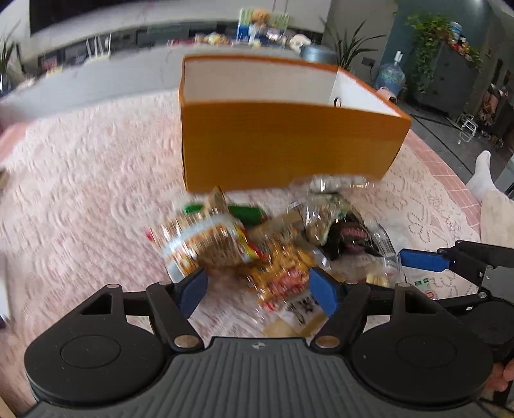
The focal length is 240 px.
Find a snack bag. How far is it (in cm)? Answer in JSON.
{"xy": [208, 237], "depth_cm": 17.6}
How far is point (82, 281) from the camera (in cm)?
18.0
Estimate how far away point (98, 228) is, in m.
0.221
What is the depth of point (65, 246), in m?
0.198
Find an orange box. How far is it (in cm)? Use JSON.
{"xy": [263, 122], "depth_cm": 21.7}
